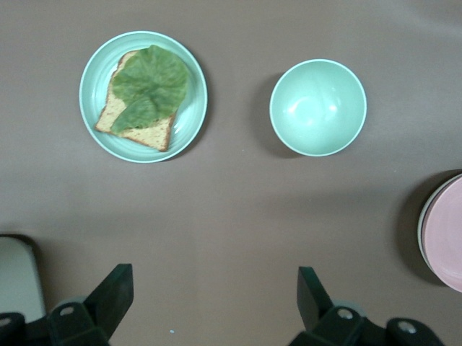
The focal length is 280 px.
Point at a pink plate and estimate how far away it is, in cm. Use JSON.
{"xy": [442, 230], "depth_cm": 43.2}
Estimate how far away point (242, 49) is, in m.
0.44
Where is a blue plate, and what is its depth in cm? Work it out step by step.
Location: (102, 65)
Edges: (143, 31), (143, 162)
Size in pixels = 162 - 31 = 131 px
Physical size: about 20.0 cm
Depth = focal length * physical size / size in pixels = 280 * 20.0 / 131 = 42.7 cm
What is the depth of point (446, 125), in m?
0.44
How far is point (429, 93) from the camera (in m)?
0.43
